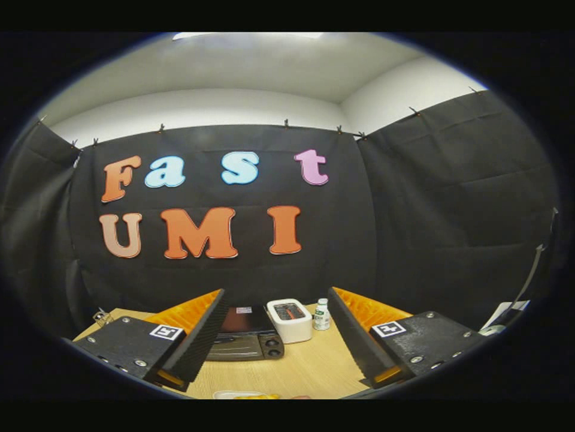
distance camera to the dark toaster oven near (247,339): 42.8 centimeters
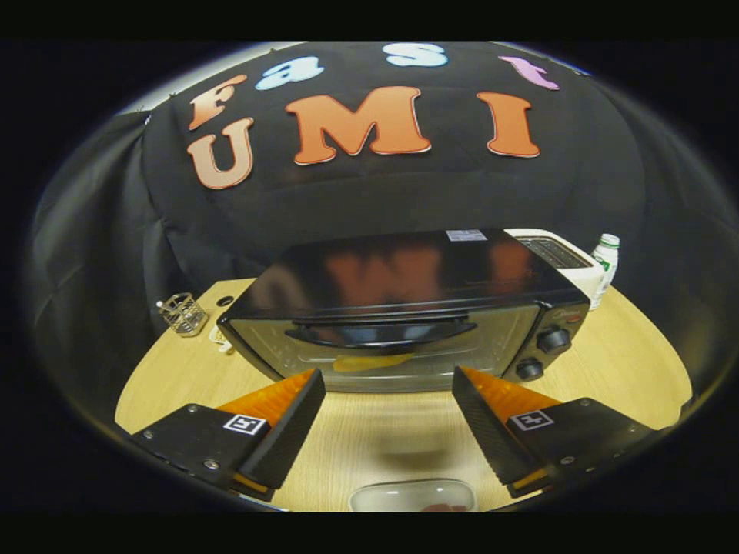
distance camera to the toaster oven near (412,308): 20.1 centimeters
